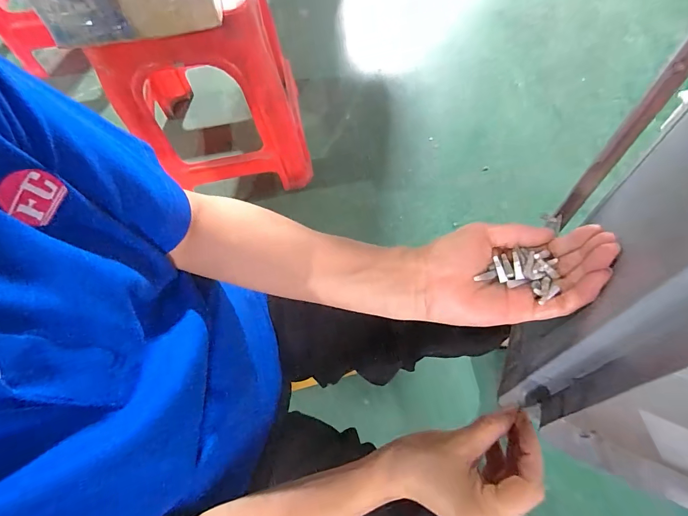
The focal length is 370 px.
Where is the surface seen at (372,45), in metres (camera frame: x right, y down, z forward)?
(0.129, -0.973, 1.676)

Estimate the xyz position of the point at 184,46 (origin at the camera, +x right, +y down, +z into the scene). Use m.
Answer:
(-0.279, -0.370, 0.639)

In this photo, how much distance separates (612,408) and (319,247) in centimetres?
34.4

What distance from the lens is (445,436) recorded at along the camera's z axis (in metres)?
0.279

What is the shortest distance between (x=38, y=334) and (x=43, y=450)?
2.25 inches

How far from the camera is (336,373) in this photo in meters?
0.499

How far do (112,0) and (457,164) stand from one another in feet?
2.816

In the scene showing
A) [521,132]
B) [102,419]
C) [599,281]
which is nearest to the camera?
[102,419]

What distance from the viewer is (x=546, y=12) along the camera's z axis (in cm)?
124.6

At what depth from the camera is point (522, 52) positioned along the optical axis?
1200 mm

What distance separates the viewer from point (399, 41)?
1653mm

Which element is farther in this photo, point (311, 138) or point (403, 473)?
point (311, 138)

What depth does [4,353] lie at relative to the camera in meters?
0.169

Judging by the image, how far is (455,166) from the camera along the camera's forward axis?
3.472 feet

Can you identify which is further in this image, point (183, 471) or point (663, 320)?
point (183, 471)

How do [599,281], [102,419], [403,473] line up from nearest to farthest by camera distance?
[102,419] < [599,281] < [403,473]

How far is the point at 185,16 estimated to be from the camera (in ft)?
1.841

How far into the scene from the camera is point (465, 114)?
1116 millimetres

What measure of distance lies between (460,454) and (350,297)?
0.455 ft

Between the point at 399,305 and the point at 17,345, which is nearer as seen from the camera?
the point at 17,345

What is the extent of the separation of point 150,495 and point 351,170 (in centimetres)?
92.5

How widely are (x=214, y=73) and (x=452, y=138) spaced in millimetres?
765

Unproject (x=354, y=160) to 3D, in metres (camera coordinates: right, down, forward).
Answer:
(0.030, -0.287, 1.074)
